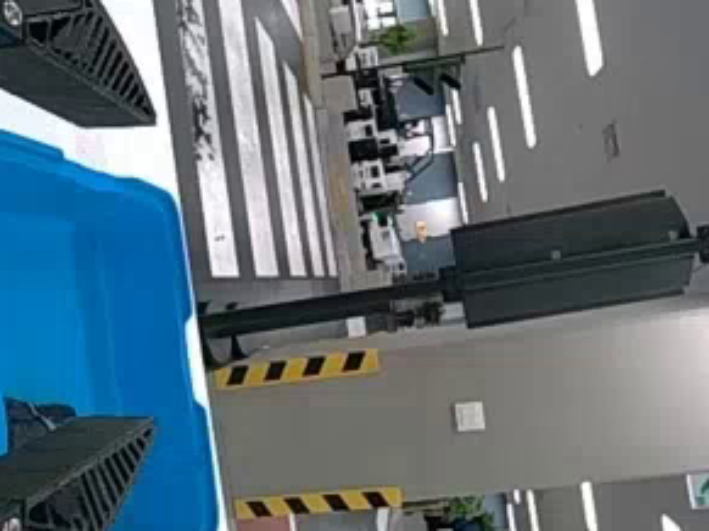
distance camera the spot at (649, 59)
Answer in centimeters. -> 352.6 cm
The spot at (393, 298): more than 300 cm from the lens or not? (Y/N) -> N
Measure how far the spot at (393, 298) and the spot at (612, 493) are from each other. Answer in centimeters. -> 430.5 cm
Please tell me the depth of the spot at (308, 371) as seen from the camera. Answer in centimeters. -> 248.1 cm
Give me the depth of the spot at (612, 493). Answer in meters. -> 4.801 m
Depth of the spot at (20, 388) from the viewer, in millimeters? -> 373 mm
